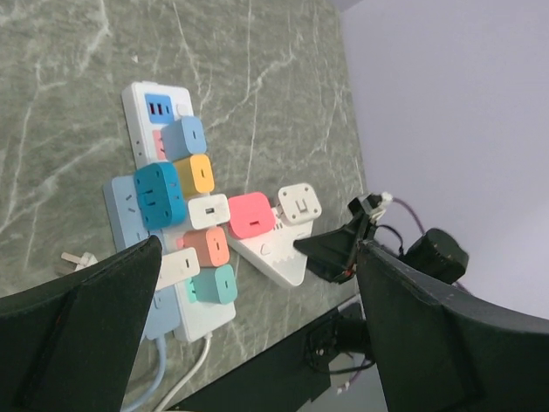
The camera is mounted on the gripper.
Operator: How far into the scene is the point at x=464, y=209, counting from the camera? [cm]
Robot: The depth is 76.1 centimetres.
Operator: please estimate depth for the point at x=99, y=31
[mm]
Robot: That's 380 millimetres.
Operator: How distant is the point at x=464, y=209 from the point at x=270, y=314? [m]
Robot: 0.514 metres or so.
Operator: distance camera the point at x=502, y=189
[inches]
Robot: That's 28.2 inches.
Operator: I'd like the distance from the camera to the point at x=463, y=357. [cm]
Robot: 6.7 centimetres, roughly.
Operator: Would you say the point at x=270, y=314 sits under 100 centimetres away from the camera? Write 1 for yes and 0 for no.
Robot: 1
